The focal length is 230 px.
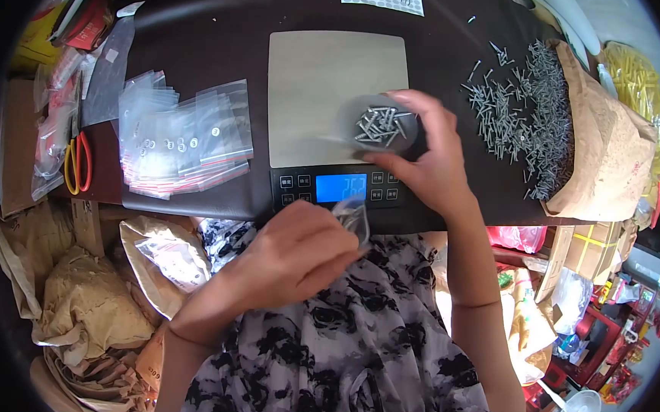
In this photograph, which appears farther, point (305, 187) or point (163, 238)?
point (163, 238)

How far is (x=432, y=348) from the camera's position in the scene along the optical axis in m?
0.20

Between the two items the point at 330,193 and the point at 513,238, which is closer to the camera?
the point at 330,193

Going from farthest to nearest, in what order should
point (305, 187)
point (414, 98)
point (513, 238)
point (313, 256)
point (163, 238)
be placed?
point (513, 238), point (163, 238), point (305, 187), point (414, 98), point (313, 256)

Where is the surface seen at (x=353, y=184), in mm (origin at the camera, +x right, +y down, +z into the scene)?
(27, -25, 275)

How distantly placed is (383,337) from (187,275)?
40.4 centimetres

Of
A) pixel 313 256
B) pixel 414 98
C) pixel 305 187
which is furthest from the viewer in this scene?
pixel 305 187

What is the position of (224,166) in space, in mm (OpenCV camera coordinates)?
(-131, -48, 266)

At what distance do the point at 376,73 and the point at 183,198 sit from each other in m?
0.28

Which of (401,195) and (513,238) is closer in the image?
(401,195)

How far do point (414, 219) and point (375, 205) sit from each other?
0.08 m

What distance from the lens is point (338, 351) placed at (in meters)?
0.21

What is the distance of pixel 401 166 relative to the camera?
0.697 feet

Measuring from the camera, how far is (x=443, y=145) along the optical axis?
0.600ft

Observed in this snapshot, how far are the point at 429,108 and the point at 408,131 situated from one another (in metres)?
0.05

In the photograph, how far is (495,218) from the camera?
1.090 feet

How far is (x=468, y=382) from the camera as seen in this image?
150 millimetres

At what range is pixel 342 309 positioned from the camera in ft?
0.88

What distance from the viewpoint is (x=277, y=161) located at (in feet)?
0.79

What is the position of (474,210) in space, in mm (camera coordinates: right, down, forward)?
(152, 6, 214)

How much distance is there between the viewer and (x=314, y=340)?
0.689 ft

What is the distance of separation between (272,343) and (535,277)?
0.81 meters

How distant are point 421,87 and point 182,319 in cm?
44.5
